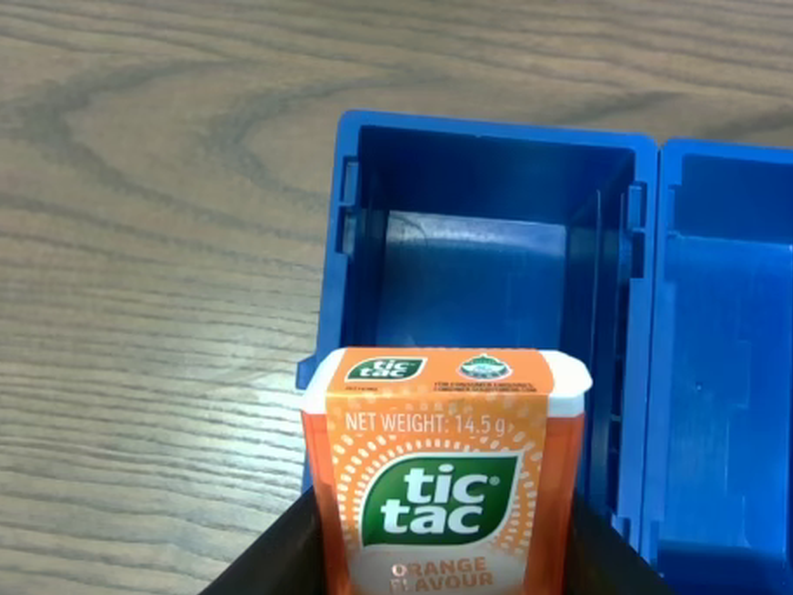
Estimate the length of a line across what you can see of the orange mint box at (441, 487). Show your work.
True span ~ 3.5 cm
Endpoints: (315, 487), (573, 487)
Span in pixels = 573 - 315 = 258 px
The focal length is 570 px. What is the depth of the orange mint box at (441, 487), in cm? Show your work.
Distance from the camera = focal length * true span / span in pixels = 570 * 3.5 / 258 = 7.7 cm
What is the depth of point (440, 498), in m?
0.075
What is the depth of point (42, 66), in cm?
26.7
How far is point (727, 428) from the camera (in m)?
0.242
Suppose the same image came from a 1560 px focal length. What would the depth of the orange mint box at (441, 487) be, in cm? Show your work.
Distance from the camera = focal length * true span / span in pixels = 1560 * 3.5 / 258 = 21.2 cm
